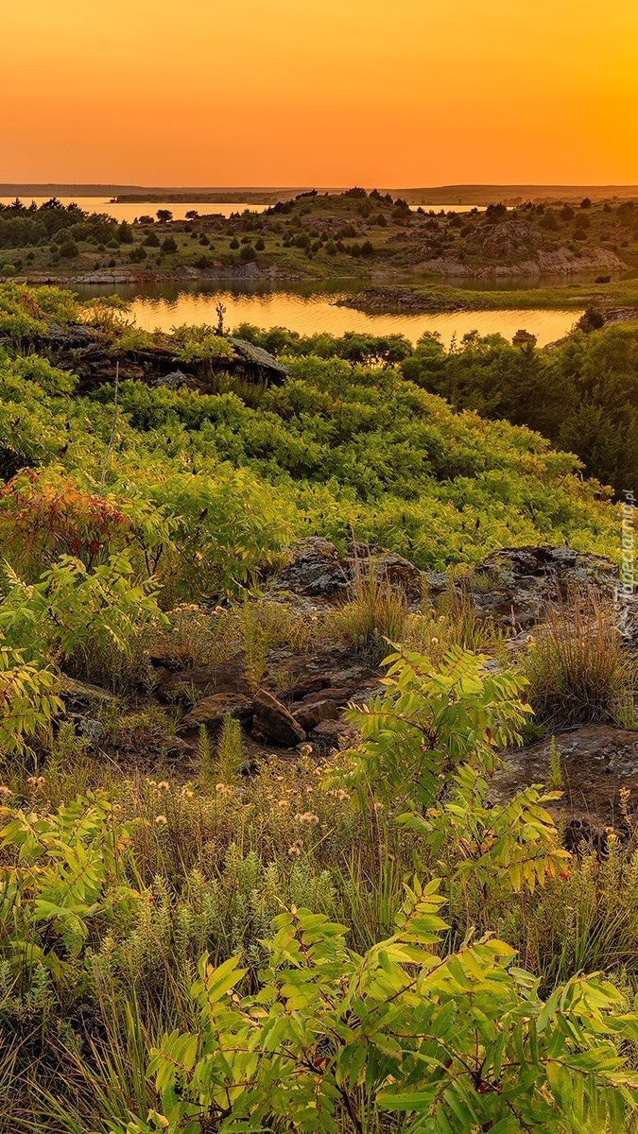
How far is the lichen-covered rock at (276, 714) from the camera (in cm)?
462.5
